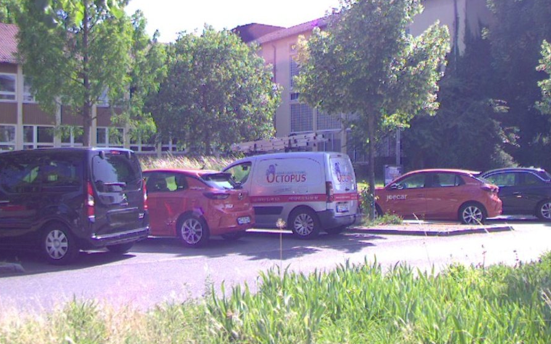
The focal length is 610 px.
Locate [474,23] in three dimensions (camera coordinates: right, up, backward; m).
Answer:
(13.01, 9.42, -40.66)

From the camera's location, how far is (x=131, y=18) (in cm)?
3047

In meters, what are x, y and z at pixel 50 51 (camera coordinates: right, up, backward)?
(-9.74, 5.00, -25.46)

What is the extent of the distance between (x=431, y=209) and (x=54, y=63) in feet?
57.2

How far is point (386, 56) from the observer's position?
13943 millimetres

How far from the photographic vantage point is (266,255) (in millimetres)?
9482

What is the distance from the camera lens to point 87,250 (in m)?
9.92

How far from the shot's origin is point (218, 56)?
3534 centimetres

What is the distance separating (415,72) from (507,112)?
31277mm

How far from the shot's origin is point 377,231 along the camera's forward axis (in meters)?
12.9

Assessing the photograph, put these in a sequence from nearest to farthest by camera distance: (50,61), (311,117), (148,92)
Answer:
(50,61) → (148,92) → (311,117)

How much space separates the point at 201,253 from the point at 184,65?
82.0 feet

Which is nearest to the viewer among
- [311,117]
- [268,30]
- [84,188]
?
[84,188]

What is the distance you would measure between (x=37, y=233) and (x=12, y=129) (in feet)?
123

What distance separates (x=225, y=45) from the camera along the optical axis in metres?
35.3

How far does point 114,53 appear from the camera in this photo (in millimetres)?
25926

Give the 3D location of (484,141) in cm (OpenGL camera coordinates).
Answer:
(1215, 176, -3645)

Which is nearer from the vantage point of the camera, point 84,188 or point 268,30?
point 84,188

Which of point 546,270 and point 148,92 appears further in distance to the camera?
point 148,92

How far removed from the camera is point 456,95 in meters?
37.3

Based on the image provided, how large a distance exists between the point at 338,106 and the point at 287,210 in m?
4.04

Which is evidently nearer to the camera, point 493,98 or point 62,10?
point 62,10

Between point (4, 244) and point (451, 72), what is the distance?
34573 millimetres
